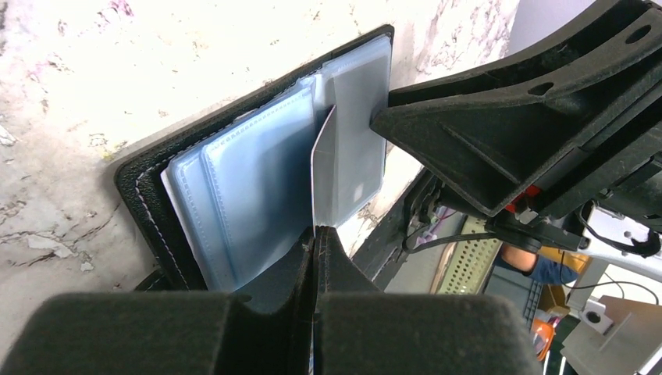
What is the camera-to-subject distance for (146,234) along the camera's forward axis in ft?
0.316

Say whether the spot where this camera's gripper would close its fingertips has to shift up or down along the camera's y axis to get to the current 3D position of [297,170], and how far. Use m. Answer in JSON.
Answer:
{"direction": "up", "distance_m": 0.027}

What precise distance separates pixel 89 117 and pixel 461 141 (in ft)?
0.492

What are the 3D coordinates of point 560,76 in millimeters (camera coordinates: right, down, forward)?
(93, -47, 137)

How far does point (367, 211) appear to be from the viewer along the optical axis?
25.8 cm

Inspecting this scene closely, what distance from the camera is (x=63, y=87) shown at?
0.240 ft

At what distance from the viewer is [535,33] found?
1.705 ft

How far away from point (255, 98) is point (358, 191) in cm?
10.0

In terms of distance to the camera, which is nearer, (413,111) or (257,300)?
(257,300)

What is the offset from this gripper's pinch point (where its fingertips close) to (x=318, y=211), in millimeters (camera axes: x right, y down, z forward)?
(0, -9, 12)

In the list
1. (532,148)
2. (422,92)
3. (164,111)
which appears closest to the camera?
(164,111)

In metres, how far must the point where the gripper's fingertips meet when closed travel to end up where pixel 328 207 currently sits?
0.026

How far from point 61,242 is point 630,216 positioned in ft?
0.769

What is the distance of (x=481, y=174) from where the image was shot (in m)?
0.176

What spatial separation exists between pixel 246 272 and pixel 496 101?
129 millimetres

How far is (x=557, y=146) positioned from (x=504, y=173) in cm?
2.5

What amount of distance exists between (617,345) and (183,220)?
84.0 cm

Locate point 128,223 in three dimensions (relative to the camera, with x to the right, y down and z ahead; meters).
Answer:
(-0.059, 0.009, 0.097)

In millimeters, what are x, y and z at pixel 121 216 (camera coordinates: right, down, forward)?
(-60, 7, 94)

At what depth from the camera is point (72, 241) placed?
0.281 feet

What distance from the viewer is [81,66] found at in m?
0.074

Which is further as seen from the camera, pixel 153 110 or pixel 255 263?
pixel 255 263

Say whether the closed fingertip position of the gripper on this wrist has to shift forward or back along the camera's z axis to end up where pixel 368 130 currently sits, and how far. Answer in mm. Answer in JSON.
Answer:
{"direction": "forward", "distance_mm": 37}

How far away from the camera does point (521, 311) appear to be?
7.627ft

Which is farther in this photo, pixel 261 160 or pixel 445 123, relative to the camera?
pixel 445 123

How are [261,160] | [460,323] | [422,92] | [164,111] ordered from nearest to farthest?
[460,323], [164,111], [261,160], [422,92]

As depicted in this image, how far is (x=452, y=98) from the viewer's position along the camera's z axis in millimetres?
164
